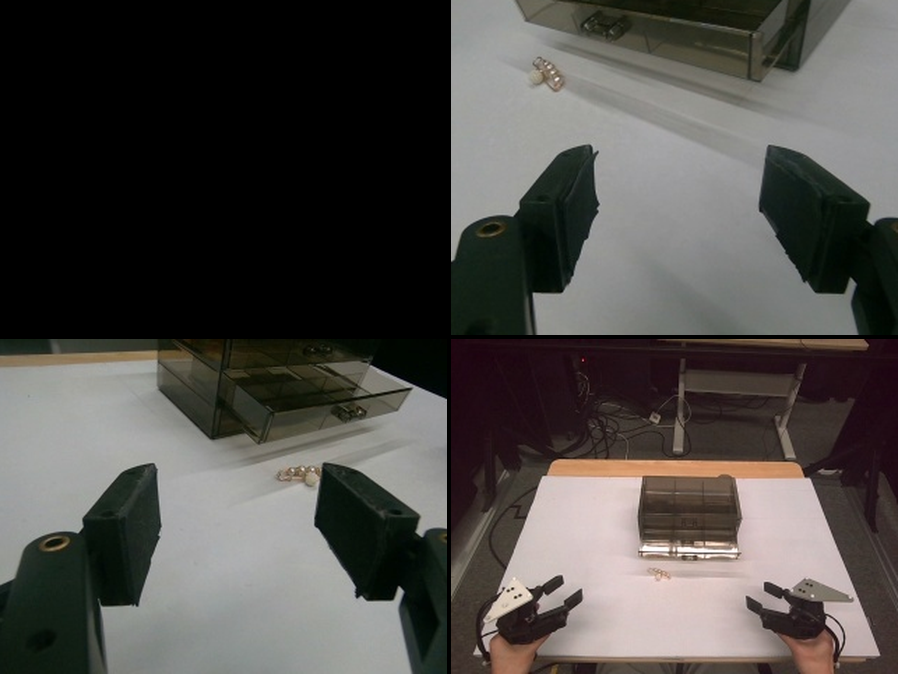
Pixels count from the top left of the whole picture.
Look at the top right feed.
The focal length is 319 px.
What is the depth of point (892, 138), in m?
0.17
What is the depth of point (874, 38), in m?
0.24
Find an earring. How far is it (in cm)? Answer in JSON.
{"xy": [546, 72], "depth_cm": 27.3}
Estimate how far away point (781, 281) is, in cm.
13.4
